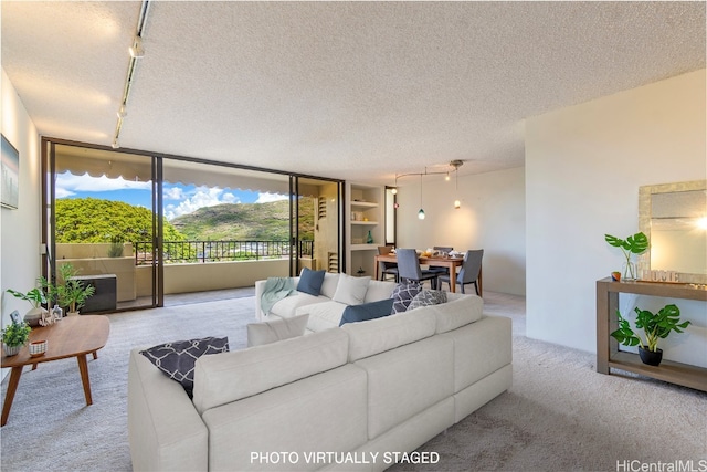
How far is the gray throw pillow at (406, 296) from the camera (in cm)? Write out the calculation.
Endpoints: (416, 282), (392, 314)
True size ≈ 33.3 cm
Size in the image = √((416 - 392)² + (314 - 282)²) = 40 px
Focal length ≈ 320 px
Depth = focal length · true size / size in the image = 320 · 33.3 / 40 = 266.4 cm
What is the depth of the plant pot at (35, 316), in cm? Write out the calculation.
Endpoints: (41, 307), (31, 327)
True size ≈ 19.5 cm
Size in the image = √((41 - 31)² + (327 - 307)²) = 22 px
Depth = focal length · true size / size in the image = 320 · 19.5 / 22 = 283.6 cm
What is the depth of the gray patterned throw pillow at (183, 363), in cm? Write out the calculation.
Endpoints: (227, 337), (183, 388)
True size ≈ 30.2 cm
Size in the image = √((227 - 183)² + (388 - 337)²) = 67 px
Depth = focal length · true size / size in the image = 320 · 30.2 / 67 = 144.2 cm
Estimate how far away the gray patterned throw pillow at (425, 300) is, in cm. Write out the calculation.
Endpoints: (407, 307), (447, 299)
True size ≈ 31.4 cm
Size in the image = √((447 - 407)² + (307 - 299)²) = 41 px
Depth = focal length · true size / size in the image = 320 · 31.4 / 41 = 245.1 cm
